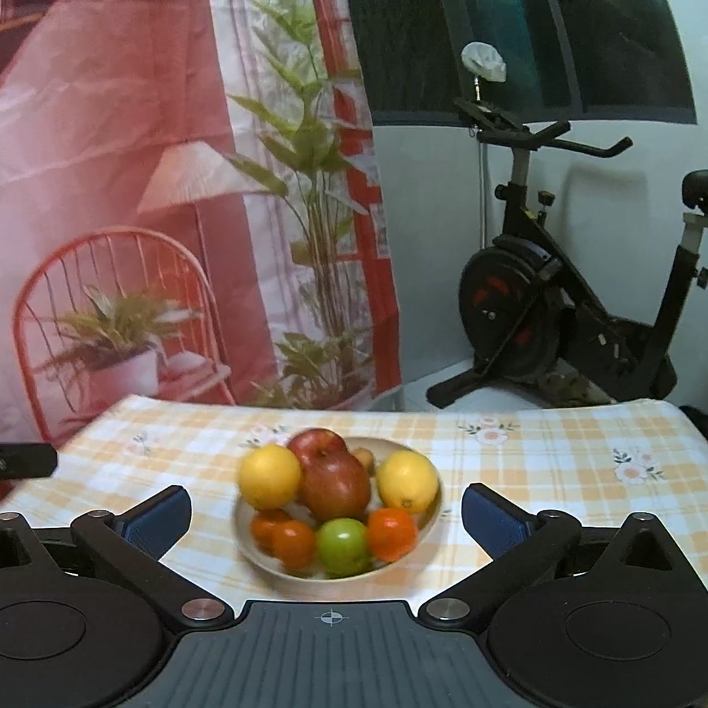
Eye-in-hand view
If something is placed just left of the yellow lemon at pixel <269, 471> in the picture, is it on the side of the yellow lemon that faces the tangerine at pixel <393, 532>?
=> no
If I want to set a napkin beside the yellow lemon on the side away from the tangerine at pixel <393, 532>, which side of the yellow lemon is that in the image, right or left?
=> left
